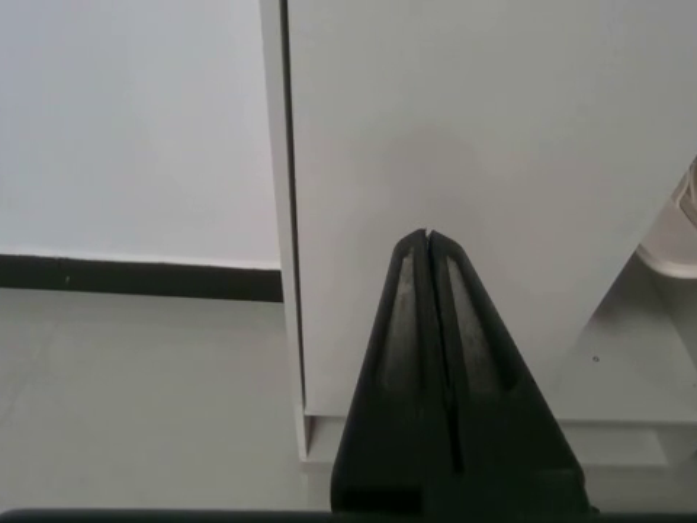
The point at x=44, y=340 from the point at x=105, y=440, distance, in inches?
8.8 inches
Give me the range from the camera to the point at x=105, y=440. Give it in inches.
27.6 inches
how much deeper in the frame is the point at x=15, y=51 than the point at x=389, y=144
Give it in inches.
12.3 inches
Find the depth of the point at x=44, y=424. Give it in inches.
28.1 inches
